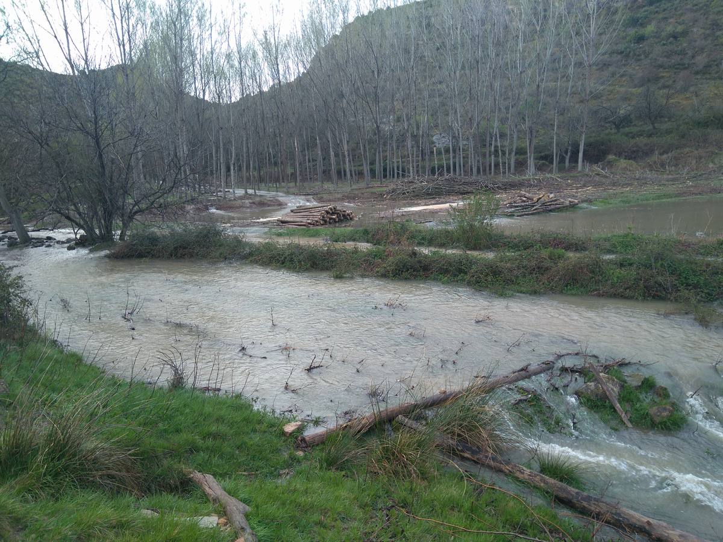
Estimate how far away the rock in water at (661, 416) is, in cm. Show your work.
Endpoints: (648, 411), (673, 411)
Actual span ≈ 36.0 cm
Apparent span = 673 − 648 = 25 px
Focal length ≈ 480 px
Distance from the camera = focal length × actual span ÷ apparent span = 480 × 36.0 ÷ 25 = 691.2 cm
